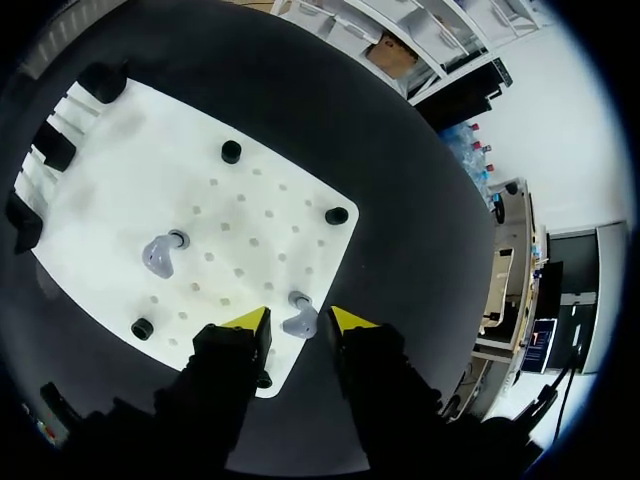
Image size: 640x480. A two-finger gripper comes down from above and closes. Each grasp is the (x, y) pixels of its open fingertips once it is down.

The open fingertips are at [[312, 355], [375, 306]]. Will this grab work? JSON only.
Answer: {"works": false, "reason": "misses"}

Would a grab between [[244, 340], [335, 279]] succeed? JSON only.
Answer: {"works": true}

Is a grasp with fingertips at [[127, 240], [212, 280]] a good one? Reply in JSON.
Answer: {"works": true}

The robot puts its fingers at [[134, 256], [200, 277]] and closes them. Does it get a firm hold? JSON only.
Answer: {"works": true}

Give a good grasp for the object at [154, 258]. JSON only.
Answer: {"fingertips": [[142, 237], [201, 261]]}

